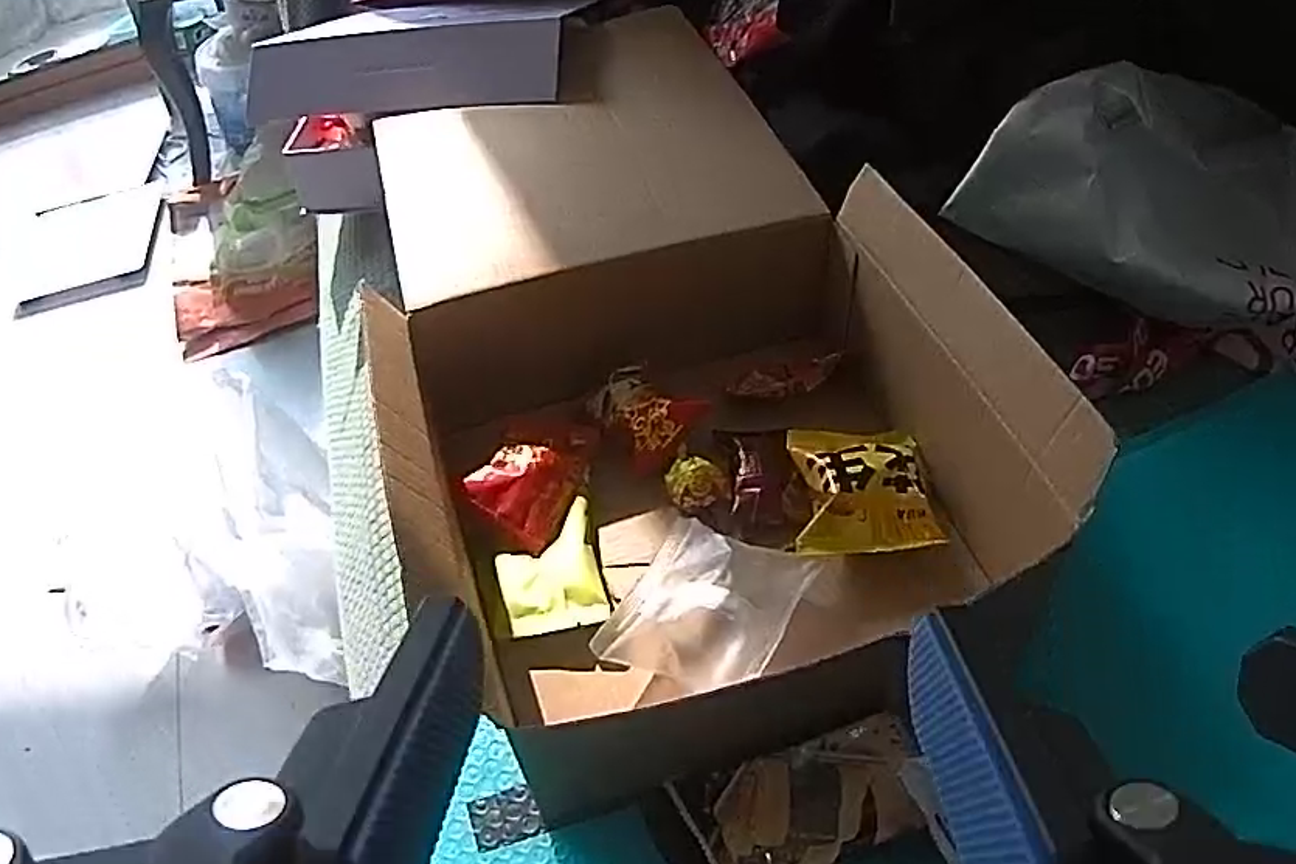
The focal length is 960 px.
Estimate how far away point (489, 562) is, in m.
0.434
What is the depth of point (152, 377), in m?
1.110
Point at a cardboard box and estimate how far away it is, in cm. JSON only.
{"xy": [634, 217], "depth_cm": 49.6}
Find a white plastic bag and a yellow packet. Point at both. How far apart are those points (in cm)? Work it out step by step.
White plastic bag: at (703, 616), depth: about 38.5 cm
Yellow packet: at (859, 476), depth: about 43.1 cm
Gap across the image: about 8.9 cm
Depth gap = 43.1 - 38.5 = 4.6 cm
Straight-line distance = sqrt(gap across the image^2 + depth gap^2) = sqrt(8.9^2 + 4.6^2) = 10.0 cm
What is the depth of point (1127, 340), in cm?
53.0
